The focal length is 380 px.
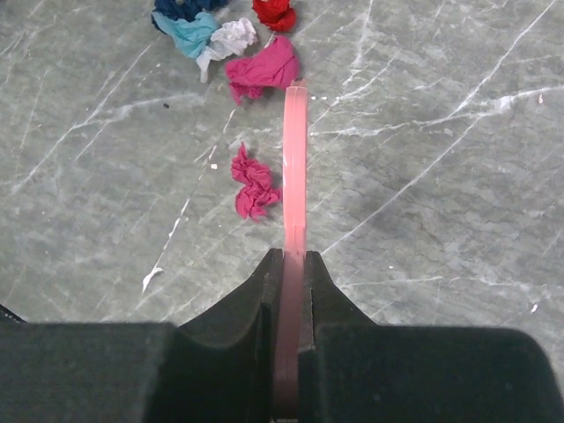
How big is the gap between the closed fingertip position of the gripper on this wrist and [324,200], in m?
0.225

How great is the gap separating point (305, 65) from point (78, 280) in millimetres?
334

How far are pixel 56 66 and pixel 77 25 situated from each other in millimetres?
52

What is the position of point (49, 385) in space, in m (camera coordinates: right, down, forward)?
(-0.019, 0.014, 0.033)

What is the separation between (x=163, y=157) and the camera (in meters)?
0.412

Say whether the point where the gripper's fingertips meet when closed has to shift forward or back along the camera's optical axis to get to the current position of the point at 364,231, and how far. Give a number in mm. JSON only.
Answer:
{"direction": "forward", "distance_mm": 210}

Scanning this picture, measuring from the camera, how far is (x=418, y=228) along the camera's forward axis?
0.348 meters

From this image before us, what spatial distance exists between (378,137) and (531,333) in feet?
0.736

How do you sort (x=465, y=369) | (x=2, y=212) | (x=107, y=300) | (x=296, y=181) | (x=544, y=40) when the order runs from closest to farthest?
(x=465, y=369) → (x=296, y=181) → (x=544, y=40) → (x=107, y=300) → (x=2, y=212)

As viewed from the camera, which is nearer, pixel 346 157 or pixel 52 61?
pixel 346 157

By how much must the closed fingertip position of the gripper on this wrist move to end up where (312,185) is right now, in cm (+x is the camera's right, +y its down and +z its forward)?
(2.5, -4.3, 22.4)

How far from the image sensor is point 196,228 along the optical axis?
401 mm

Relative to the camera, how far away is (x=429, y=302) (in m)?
0.344

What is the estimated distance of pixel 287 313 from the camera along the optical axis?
111mm

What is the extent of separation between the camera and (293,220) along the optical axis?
0.504 ft

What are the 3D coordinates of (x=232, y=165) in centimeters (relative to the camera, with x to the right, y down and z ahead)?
(-4.9, -4.6, 38.5)

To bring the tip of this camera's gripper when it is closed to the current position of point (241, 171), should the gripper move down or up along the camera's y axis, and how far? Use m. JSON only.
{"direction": "up", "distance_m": 0.057}

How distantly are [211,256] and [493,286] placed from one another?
270 millimetres

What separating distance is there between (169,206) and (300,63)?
199 millimetres

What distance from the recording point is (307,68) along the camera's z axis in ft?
1.237

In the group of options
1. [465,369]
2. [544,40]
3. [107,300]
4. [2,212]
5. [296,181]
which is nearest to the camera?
[465,369]

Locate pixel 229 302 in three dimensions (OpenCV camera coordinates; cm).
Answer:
(-1.3, 2.2, 9.4)

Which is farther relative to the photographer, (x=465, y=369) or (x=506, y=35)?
(x=506, y=35)

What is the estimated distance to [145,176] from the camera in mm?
416

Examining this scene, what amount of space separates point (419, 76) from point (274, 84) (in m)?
0.136

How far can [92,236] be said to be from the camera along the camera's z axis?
1.411 ft

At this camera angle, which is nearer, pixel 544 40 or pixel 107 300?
pixel 544 40
